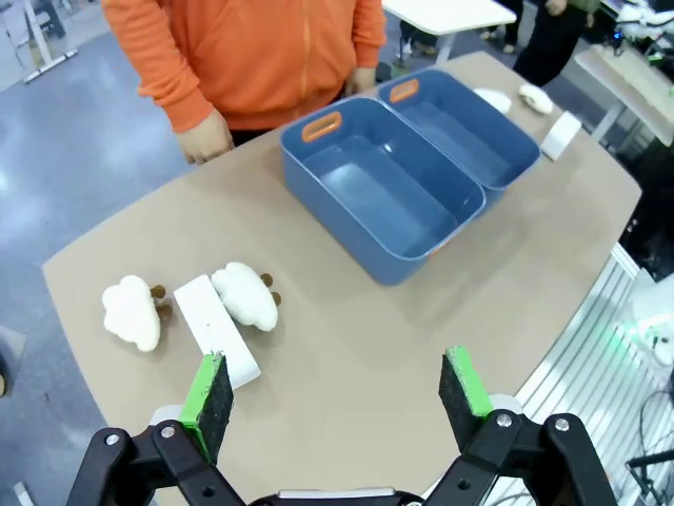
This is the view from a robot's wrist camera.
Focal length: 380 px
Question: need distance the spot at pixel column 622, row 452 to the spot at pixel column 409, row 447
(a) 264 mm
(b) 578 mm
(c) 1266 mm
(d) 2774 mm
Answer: (b)

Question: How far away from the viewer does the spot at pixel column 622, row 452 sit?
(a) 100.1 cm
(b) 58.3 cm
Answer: (b)

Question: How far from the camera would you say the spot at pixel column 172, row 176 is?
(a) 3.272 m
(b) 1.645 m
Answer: (b)

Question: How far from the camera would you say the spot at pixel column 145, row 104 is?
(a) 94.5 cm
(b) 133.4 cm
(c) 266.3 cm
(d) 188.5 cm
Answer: (d)

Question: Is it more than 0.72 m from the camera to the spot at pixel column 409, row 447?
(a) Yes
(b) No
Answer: (b)

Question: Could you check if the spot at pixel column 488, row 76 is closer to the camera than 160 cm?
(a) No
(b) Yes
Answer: (b)

